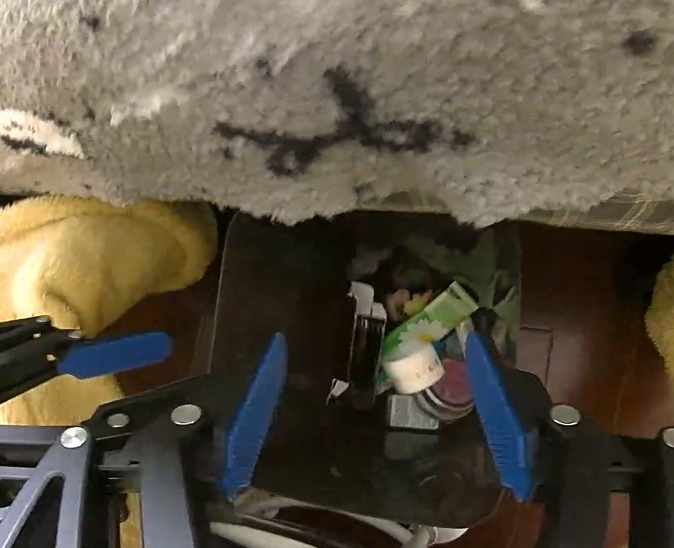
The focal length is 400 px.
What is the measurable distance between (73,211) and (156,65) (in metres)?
0.283

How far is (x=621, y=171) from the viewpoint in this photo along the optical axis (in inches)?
4.11

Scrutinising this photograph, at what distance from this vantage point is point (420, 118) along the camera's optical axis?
0.112 meters

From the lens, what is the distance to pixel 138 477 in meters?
0.066

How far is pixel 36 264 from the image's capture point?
281 millimetres

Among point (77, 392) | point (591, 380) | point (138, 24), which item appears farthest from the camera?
point (591, 380)

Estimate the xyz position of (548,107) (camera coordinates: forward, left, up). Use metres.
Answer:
(0.090, -0.057, 0.044)

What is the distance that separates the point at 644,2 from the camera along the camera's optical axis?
0.049 m

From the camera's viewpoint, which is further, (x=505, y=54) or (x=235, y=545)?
(x=235, y=545)

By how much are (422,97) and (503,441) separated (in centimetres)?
9.2

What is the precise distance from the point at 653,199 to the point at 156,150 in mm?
215

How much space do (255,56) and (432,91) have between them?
5.2cm

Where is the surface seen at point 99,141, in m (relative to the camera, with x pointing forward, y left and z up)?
(0.171, 0.123, 0.064)

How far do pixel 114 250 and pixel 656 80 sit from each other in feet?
1.323

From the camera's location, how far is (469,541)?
38.5 cm

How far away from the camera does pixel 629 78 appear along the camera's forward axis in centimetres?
6.9

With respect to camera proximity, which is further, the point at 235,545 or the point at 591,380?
the point at 591,380

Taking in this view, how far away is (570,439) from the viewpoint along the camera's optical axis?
0.064 m

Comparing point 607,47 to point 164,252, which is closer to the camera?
point 607,47

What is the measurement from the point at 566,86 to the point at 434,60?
0.114 feet

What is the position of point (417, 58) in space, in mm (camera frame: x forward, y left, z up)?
(89, -20, 54)

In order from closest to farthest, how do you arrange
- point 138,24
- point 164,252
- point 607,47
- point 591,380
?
point 607,47 < point 138,24 < point 591,380 < point 164,252

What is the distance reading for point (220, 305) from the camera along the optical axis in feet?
0.864
